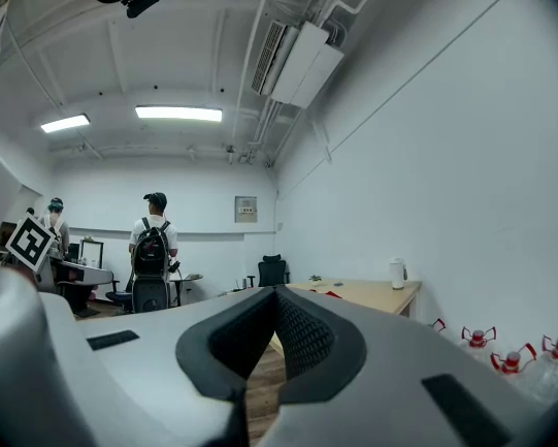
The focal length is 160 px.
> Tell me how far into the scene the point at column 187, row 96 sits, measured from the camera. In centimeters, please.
174.4 centimeters.
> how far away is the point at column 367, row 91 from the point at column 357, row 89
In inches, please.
6.4 inches.
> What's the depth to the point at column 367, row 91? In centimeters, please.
106.3 centimeters.
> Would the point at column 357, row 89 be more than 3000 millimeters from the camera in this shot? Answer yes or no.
No.
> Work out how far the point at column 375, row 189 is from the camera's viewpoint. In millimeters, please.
1166 millimeters.
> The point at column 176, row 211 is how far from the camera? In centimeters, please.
258.0 centimeters.
